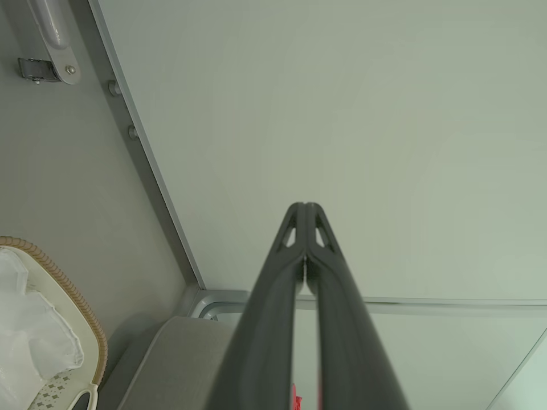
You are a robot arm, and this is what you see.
> I need to know if the point at (359, 170) is closer than 2000 mm to the camera.
Yes
> I'd like to know which is nearer the camera: the point at (477, 392) or the point at (93, 74).
It looks like the point at (93, 74) is nearer.
> In terms of depth, which comes first from the camera: the point at (204, 311) or the point at (485, 98)?
Closer: the point at (485, 98)
> Does the camera see the point at (104, 21) at a greater distance than the point at (395, 249)?
No
> How far does the point at (204, 311) sit from the point at (93, 74)? I need it in millimetres.
Roughly 778 mm.
> what is distance between the point at (477, 392) and the point at (104, 21)
I need it in millimetres.
approx 1744 mm
